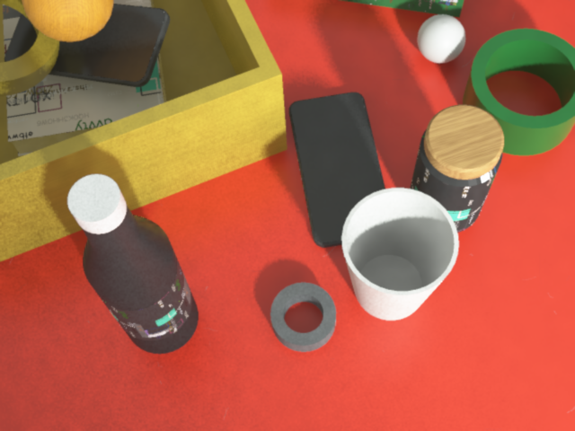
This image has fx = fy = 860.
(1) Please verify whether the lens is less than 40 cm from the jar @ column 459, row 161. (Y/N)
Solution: N
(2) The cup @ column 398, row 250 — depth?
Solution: Roughly 70.2 cm.
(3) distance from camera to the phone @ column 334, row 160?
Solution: The phone @ column 334, row 160 sits about 74.2 cm away.
